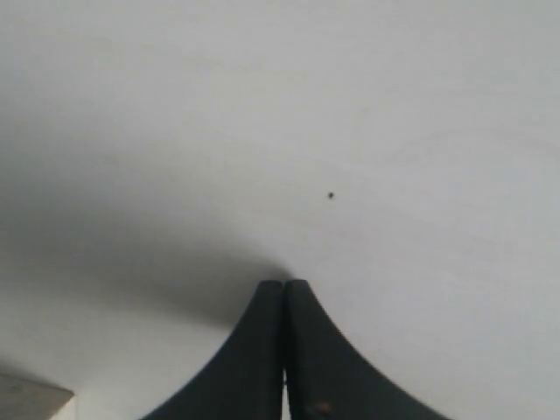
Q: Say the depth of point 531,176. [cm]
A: Maybe 11.3cm.
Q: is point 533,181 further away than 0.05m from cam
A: Yes.
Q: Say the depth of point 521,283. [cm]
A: About 11.7cm from the camera.
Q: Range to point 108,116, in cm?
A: That's 12.8cm.
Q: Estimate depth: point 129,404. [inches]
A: 5.6in.
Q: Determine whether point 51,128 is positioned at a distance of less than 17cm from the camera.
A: Yes.
